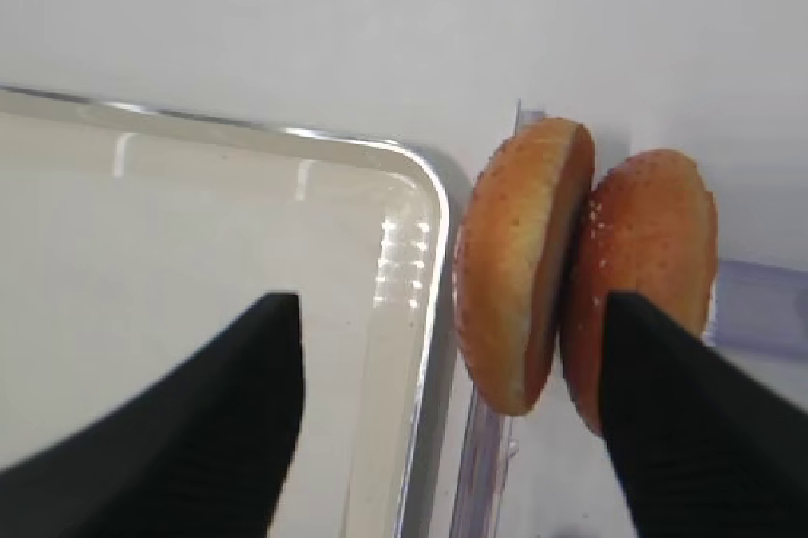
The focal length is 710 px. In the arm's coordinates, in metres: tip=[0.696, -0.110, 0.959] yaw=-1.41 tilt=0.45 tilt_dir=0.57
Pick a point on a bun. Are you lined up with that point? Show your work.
Bun: pixel (528, 196)
Going straight down, the gripper lands at: (494, 297)
Offset right in the image ~ 0.008 m
Offset up in the image ~ 0.027 m
Image right, in the arm's axes = (cos(yaw), sin(yaw)) = (cos(-1.41), sin(-1.41)) = (0.160, -0.987)
Image up, in the arm's axes = (-sin(yaw), cos(yaw)) = (0.987, 0.160)
Move = offset right * image right + offset up * image up = 0.008 * (0.160, -0.987) + 0.027 * (0.987, 0.160) = (0.028, -0.004) m
Target = tip + move = (0.696, -0.110) + (0.028, -0.004) = (0.724, -0.114) m
Length of the move = sqrt(0.028**2 + (-0.004)**2) = 0.028 m
Lined up (within 0.02 m)? 0.028 >= 0.02, so no
